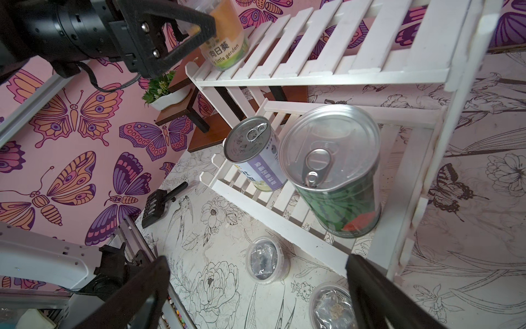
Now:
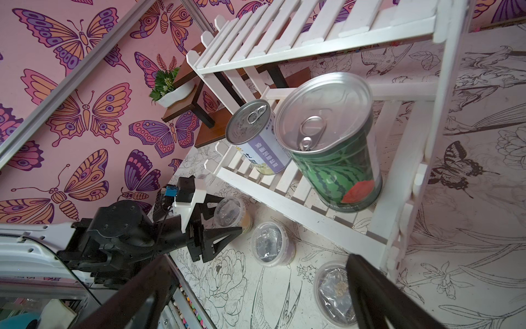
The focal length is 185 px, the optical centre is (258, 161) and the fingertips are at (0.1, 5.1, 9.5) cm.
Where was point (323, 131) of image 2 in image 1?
[330, 166]
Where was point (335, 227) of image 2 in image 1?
[333, 253]
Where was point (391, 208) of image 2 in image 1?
[390, 236]
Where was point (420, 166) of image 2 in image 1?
[421, 199]
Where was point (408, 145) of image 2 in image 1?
[408, 171]
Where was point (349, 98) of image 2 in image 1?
[357, 134]
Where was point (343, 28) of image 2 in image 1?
[353, 65]
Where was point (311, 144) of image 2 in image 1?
[318, 180]
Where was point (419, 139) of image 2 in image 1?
[419, 167]
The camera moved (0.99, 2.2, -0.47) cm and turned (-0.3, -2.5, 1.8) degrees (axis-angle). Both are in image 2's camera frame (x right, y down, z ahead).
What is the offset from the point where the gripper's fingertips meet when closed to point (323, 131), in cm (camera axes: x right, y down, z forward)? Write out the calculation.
Same point in image 1: (330, 166)
Lens distortion: small
Corrected for the turn = (330, 166) rotated by (0.3, 2.5, -1.8) degrees = (340, 163)
Disparity in y = 163 - 131 = 32 px
Pixels from centre = 163 - 161 = 2 px
Depth = (focal length * move down - pixels from centre * move ahead) / disparity = (185 * 2.2 - 2 * (-0.47)) / 32 = (407 - (-0.94)) / 32 = 407.94 / 32 = 12.7 cm
Right of the camera = (x - centre x) * depth / focal length = (323 - 258) * 12.7 / 185 = 4.5 cm
Down from the camera = (y - centre y) * depth / focal length = (131 - 161) * 12.7 / 185 = -2.1 cm
From the fingertips = (right, down, depth) - fingertips = (4.5, -2.1, 12.7) - (0.1, 5.1, 9.5) = (4.4, -7.2, 3.2) cm
Between the fingers? no
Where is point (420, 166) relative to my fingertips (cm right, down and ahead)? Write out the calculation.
Same point in image 1: (421, 199)
Lens distortion: small
Corrected for the turn = (421, 199) rotated by (0.3, 2.5, -1.8) degrees = (437, 194)
Disparity in y = 194 - 166 = 28 px
Pixels from centre = 194 - 161 = 33 px
Depth = (focal length * move down - pixels from centre * move ahead) / disparity = (185 * 2.2 - 33 * (-0.47)) / 28 = (407 - (-15.51)) / 28 = 422.51 / 28 = 15.1 cm
Right of the camera = (x - centre x) * depth / focal length = (420 - 258) * 15.1 / 185 = 13.2 cm
Down from the camera = (y - centre y) * depth / focal length = (166 - 161) * 15.1 / 185 = 0.4 cm
From the fingertips = (right, down, depth) - fingertips = (13.2, 0.4, 15.1) - (0.1, 5.1, 9.5) = (13.1, -4.7, 5.6) cm
Between the fingers? no
